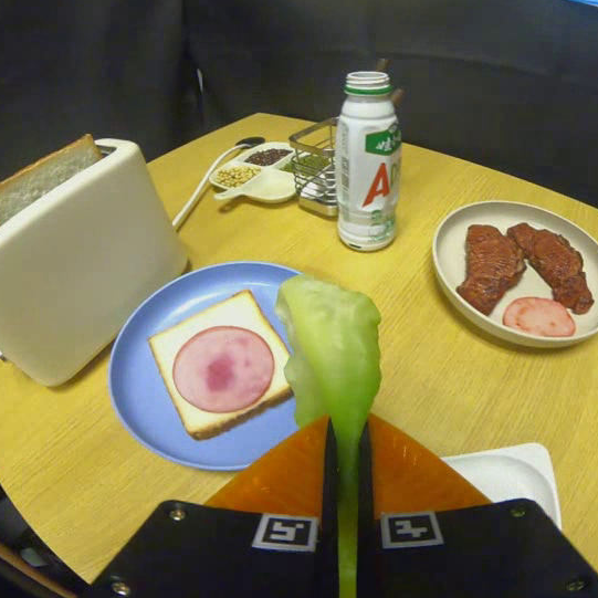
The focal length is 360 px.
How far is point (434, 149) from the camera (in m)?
0.629
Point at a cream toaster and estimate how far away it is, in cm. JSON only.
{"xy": [70, 259], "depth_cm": 22.8}
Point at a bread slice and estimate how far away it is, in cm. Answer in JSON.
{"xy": [202, 417], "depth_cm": 22.3}
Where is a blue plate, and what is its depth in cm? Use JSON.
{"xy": [154, 418], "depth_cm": 22.9}
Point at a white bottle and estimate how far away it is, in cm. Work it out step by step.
Pixel: (367, 161)
Endpoints: (335, 161), (400, 161)
Size in pixels = 400 - 335 = 65 px
True size: about 5.9 cm
Distance = focal length * true size / size in pixels = 360 * 5.9 / 65 = 32.7 cm
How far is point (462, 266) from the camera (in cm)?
36.2
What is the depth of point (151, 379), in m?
0.256
